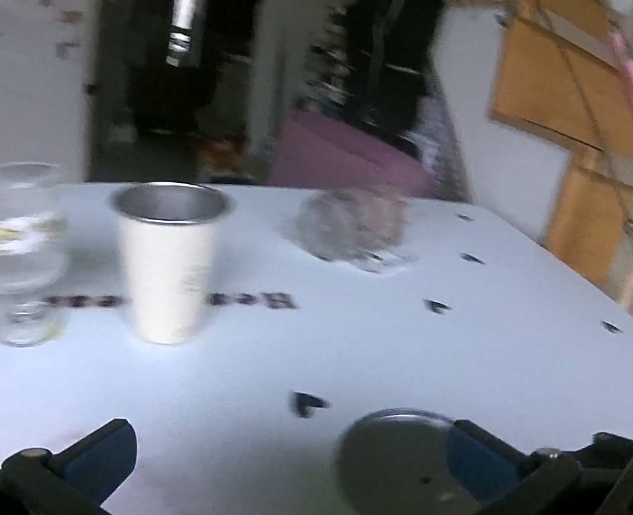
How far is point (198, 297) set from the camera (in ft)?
1.048

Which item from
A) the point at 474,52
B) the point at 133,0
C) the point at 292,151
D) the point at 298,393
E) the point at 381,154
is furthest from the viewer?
the point at 133,0

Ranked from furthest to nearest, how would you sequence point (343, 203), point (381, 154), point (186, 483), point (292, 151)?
point (292, 151) > point (381, 154) > point (343, 203) > point (186, 483)

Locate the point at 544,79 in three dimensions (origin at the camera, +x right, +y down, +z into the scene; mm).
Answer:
(458, -369, 826)

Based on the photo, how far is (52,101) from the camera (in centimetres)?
233.3

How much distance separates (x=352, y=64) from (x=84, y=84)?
6.053 ft

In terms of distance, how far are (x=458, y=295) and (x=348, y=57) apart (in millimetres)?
1036

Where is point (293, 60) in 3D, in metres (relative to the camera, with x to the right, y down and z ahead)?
(-0.117, -1.114, 2.498)

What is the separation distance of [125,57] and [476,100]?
12.770 ft

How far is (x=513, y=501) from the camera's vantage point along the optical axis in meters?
0.072

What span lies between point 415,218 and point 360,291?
29.0 cm

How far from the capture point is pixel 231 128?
11.332 feet

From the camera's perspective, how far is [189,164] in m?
3.433

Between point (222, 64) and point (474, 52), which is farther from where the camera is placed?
point (222, 64)

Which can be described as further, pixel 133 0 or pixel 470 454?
pixel 133 0

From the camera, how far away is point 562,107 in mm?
867

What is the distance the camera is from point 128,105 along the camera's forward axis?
4.007 m

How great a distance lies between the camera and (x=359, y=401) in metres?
0.306

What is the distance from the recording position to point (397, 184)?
0.994 m

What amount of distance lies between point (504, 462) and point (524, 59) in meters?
0.896

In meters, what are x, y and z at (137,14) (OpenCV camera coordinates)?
(-1.586, -2.281, 3.699)

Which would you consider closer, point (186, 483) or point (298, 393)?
point (186, 483)

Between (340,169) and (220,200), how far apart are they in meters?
0.840
